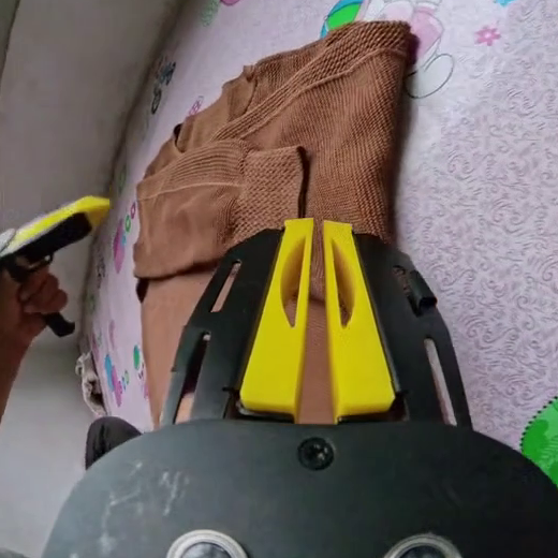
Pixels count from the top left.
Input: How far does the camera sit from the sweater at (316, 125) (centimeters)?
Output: Looks like 21.4 cm.
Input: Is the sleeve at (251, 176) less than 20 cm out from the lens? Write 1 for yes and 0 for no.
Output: 0
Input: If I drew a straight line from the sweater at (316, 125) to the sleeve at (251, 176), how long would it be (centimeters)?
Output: Close to 7.8 cm.
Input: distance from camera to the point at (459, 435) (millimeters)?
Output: The depth is 49 mm.
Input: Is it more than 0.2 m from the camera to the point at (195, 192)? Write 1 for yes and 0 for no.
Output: 1
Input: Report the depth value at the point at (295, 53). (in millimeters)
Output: 231 mm from the camera.
